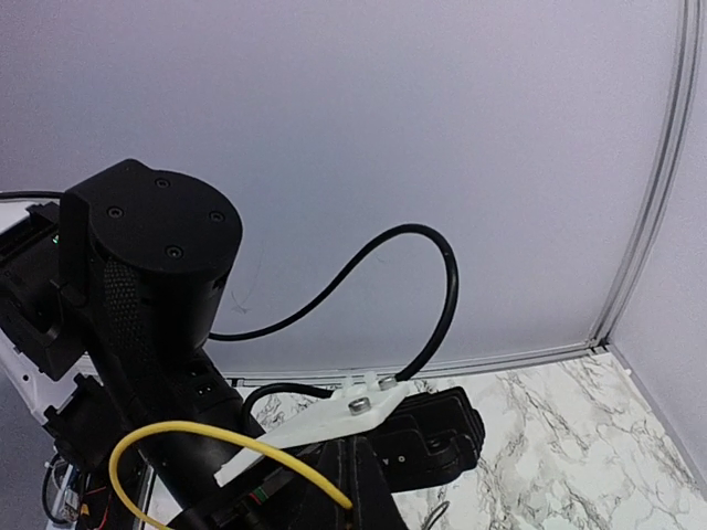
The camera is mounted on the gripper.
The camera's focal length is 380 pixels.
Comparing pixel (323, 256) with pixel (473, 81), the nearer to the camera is pixel (473, 81).
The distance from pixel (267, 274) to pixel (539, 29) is 46 centimetres.
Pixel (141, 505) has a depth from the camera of 33 centimetres.
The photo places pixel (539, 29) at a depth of 35 centimetres.
